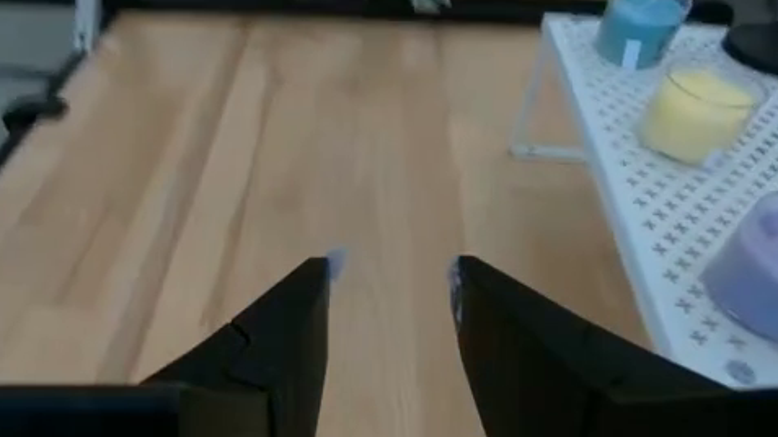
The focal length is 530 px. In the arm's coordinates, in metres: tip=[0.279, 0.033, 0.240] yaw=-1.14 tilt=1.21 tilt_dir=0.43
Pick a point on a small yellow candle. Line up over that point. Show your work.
Small yellow candle: pixel (700, 108)
Where the gripper would land: below the image
Error right in the image ≈ 0.180 m
Error up in the image ≈ 0.166 m
Image right, in the arm's axes = (cos(yaw), sin(yaw)) = (cos(-1.14), sin(-1.14)) = (0.418, -0.909)
Image up, in the arm's axes = (-sin(yaw), cos(yaw)) = (0.909, 0.418)
Move = error right * image right + error up * image up = 0.180 * (0.418, -0.909) + 0.166 * (0.909, 0.418) = (0.226, -0.094) m
Target = tip + move = (0.279, 0.033) + (0.226, -0.094) = (0.505, -0.061) m
Distance to move = sqrt(0.226^2 + (-0.094)^2) = 0.245 m
Lined up before the move (within 0.02 m)? 0.245 >= 0.02, so no
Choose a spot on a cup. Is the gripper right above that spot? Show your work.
Cup: pixel (649, 5)
Where the gripper would land: below the image
Error right in the image ≈ 0.204 m
Error up in the image ≈ 0.287 m
Image right, in the arm's axes = (cos(yaw), sin(yaw)) = (cos(-1.14), sin(-1.14)) = (0.418, -0.909)
Image up, in the arm's axes = (-sin(yaw), cos(yaw)) = (0.909, 0.418)
Move = error right * image right + error up * image up = 0.204 * (0.418, -0.909) + 0.287 * (0.909, 0.418) = (0.346, -0.065) m
Target = tip + move = (0.279, 0.033) + (0.346, -0.065) = (0.625, -0.032) m
Distance to move = sqrt(0.346^2 + (-0.065)^2) = 0.352 m
Lined up (within 0.02 m)? 0.352 >= 0.02, so no
